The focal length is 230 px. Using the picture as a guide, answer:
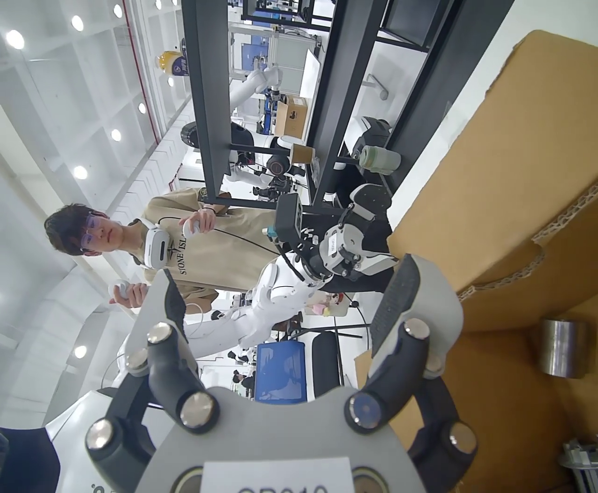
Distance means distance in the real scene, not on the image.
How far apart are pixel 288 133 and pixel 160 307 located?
5.475 feet

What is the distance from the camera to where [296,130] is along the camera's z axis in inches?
60.38

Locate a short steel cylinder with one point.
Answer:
(564,347)

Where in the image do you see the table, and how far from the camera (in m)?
(417, 105), 0.780 m

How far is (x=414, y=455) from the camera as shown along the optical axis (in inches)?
2.54

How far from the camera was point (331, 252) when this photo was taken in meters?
0.34

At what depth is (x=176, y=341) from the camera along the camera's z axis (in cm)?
7.5

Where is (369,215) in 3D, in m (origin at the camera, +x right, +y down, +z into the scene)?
(0.119, -0.046, 0.342)

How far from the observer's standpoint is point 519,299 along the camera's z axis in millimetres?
179

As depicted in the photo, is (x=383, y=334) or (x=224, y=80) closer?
(x=383, y=334)

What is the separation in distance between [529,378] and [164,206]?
98.6 cm

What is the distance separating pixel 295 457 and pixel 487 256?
0.17 metres

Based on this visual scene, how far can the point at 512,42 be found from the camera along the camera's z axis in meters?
0.26

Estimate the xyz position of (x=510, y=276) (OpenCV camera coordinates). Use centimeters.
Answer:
(15.8, 2.0, 15.3)

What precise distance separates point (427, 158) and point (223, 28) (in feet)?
2.04

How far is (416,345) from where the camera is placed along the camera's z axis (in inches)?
2.71

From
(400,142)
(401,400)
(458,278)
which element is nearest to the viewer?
(401,400)

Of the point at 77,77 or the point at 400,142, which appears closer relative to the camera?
the point at 400,142

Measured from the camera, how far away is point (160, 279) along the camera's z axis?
0.331ft
